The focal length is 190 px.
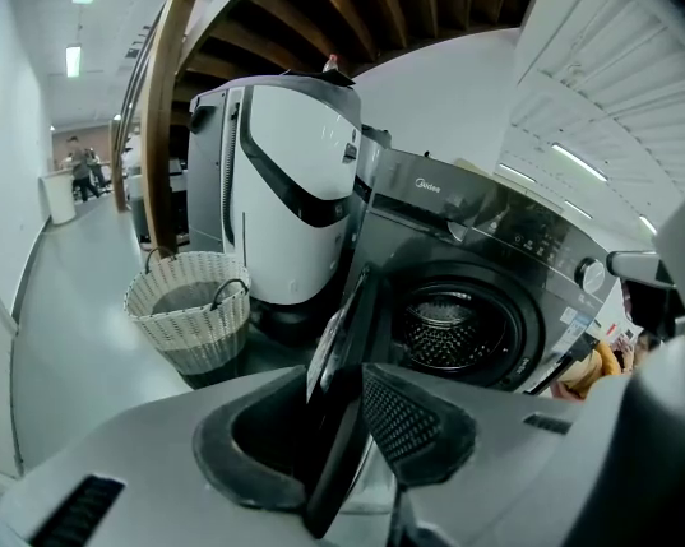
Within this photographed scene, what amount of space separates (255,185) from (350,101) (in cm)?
45.1

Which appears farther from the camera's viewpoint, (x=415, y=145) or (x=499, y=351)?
(x=415, y=145)

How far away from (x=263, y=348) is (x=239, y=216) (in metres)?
0.608

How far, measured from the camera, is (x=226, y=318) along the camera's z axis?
498mm

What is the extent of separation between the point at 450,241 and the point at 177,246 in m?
1.753

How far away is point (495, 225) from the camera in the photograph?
0.952ft

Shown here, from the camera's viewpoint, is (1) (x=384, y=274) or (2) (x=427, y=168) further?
(1) (x=384, y=274)

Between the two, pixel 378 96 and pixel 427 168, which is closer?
pixel 427 168

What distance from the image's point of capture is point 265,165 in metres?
0.520

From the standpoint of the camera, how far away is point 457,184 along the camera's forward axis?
0.969 feet

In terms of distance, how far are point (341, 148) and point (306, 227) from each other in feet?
1.001

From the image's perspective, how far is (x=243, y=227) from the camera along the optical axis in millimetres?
619

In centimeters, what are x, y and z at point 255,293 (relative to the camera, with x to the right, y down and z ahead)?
(-35.6, 8.5, 74.3)

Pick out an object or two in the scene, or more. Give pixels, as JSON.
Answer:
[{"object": "open washing machine door", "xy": [345, 318]}]

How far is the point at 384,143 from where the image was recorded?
3.736 ft

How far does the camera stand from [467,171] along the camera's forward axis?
0.280m

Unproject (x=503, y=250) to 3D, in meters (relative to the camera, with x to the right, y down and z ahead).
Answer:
(0.297, -0.041, 0.298)

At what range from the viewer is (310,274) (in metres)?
0.757
